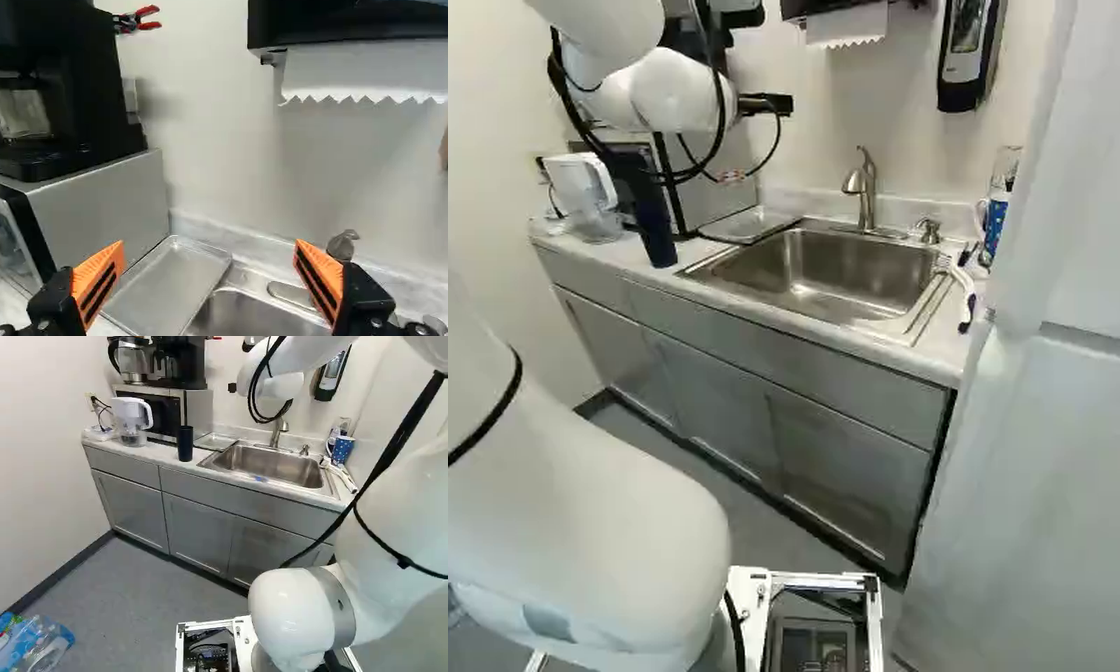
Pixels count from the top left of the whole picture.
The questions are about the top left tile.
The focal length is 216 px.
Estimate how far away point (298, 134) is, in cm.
49.5
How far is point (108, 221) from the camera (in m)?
0.498
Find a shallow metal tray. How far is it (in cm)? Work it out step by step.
Location: (173, 287)
Edge pixels: (131, 335), (196, 242)
Apparent size = √((196 − 131)² + (335 − 242)²) = 113 px
Physical size ≈ 32.1 cm
Distance from the camera = focal length × physical size / apparent size = 216 × 32.1 / 113 = 61.4 cm
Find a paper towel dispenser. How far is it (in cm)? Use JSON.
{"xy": [362, 12], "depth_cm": 21.8}
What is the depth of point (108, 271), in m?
0.156
